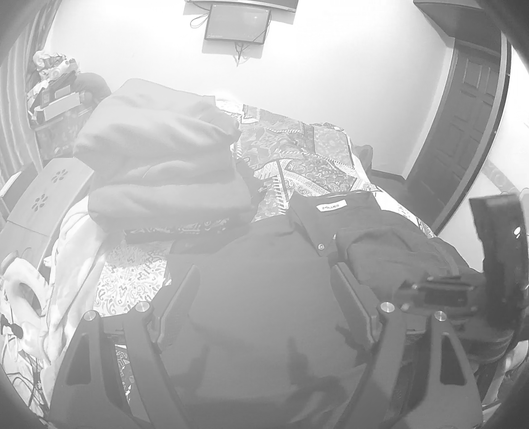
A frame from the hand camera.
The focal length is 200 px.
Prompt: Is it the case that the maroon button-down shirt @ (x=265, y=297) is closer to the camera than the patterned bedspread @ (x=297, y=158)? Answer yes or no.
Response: Yes.

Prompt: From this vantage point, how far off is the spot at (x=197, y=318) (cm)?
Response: 20.2 cm.

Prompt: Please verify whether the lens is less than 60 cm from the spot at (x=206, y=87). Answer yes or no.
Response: No.

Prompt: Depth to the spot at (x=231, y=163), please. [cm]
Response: 31.4 cm.

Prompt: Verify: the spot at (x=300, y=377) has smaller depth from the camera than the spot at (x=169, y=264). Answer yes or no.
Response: Yes.

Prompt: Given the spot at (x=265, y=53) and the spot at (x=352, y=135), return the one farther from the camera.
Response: The spot at (x=352, y=135).

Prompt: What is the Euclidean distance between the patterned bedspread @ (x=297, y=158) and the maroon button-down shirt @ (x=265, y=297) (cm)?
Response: 35.9 cm.

